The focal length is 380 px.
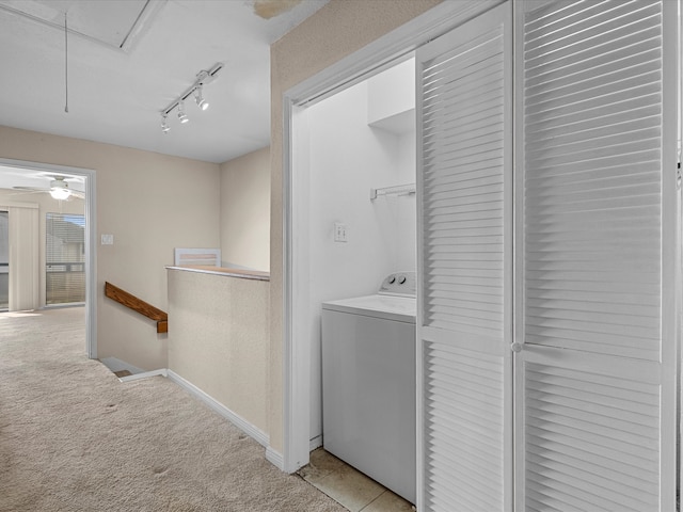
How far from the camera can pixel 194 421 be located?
2633 millimetres

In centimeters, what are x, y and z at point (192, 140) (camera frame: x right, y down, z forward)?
(-159, -124, 411)

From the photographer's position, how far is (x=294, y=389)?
204cm

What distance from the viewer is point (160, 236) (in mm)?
4648

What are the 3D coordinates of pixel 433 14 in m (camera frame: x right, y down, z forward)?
(0.33, -0.86, 1.36)

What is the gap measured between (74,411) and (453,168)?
3036 mm

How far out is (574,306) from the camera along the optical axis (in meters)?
1.05

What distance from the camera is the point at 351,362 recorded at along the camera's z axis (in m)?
2.06

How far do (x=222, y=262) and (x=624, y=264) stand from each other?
480cm

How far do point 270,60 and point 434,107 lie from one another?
4.11 feet

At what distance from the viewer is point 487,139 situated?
1.24 metres

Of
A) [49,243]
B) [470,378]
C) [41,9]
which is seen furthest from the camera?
[49,243]

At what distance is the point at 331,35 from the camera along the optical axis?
1788 mm

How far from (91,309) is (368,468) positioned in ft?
11.5

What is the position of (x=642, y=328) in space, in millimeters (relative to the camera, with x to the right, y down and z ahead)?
(745, 178, 947)

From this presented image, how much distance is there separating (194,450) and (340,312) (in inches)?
47.2

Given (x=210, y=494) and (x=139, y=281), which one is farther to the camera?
(x=139, y=281)

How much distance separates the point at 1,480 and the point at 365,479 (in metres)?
1.83

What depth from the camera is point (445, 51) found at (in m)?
1.36

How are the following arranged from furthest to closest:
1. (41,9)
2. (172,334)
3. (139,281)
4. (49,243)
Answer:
(49,243), (139,281), (172,334), (41,9)

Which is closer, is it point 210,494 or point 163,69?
point 210,494

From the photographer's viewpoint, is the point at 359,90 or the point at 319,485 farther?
the point at 359,90

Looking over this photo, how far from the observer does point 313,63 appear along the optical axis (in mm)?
1883
